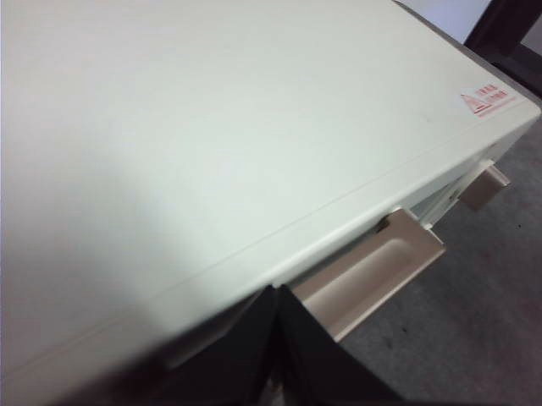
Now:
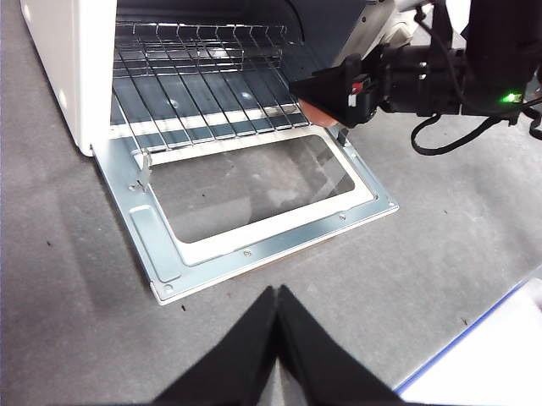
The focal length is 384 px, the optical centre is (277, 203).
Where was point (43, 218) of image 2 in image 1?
out of view
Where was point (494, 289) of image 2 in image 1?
out of view
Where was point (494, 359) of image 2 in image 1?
out of view
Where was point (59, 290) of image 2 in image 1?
out of view
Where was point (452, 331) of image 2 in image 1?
out of view
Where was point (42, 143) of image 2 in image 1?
out of view
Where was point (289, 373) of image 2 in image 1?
on the gripper
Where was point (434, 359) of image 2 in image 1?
out of view
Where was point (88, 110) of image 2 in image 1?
out of view
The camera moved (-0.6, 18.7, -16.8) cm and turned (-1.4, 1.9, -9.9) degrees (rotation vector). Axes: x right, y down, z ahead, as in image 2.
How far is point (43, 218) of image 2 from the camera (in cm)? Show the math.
Same point in image 1: out of view, so can't triangulate
Estimated depth ≈ 33.4 cm
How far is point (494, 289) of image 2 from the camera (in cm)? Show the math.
Same point in image 1: out of view, so can't triangulate
Estimated depth ≈ 49.9 cm
